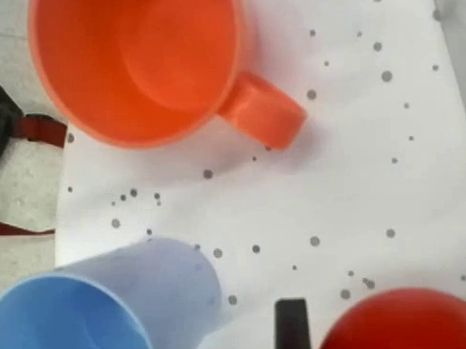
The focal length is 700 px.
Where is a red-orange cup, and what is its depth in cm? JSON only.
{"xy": [142, 43], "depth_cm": 21.7}
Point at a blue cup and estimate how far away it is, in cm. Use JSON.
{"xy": [121, 297], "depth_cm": 16.8}
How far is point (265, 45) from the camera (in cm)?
21.3
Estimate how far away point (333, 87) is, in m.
0.211
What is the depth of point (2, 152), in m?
0.842
